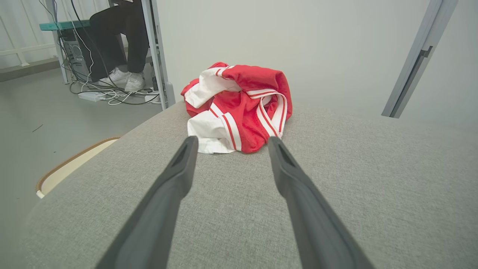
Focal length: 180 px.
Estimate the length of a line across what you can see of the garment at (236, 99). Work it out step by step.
Physical span: about 13.2 cm
Opposite edges: (236, 65), (237, 150)
Span in pixels = sqrt((237 - 236)^2 + (150 - 65)^2) = 85 px
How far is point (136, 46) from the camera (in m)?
1.389
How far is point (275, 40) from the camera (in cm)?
69.5
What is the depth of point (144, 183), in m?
0.235
